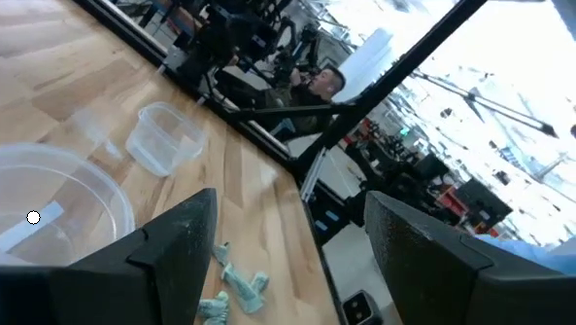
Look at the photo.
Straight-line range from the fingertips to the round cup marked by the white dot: 23.5 cm.
